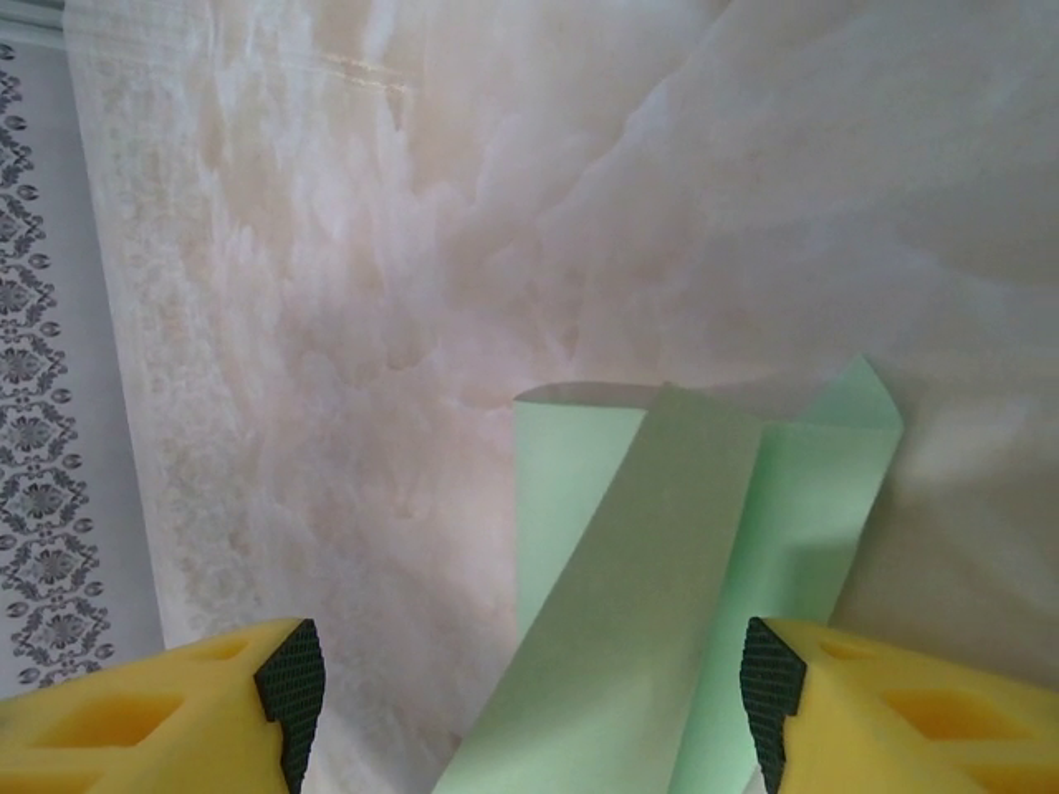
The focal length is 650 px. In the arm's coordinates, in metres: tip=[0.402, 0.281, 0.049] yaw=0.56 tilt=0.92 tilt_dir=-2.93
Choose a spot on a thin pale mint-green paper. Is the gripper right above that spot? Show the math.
Thin pale mint-green paper: pixel (652, 525)
Spot straight below the gripper: (565, 635)
Gap right in the image ≈ 0.005 m
Gap up in the image ≈ 0.016 m
Image right, in the arm's axes = (cos(yaw), sin(yaw)) = (cos(0.56), sin(0.56)) = (0.847, 0.531)
Image up, in the arm's axes = (-sin(yaw), cos(yaw)) = (-0.531, 0.847)
Move = gap right × image right + gap up × image up = 0.005 × (0.847, 0.531) + 0.016 × (-0.531, 0.847) = (-0.004, 0.016) m
Target = tip + move = (0.402, 0.281) + (-0.004, 0.016) = (0.398, 0.297) m
Length of the move = √((-0.004)² + 0.016²) = 0.016 m
Lined up (within 0.02 m)? 0.016 < 0.02, so yes
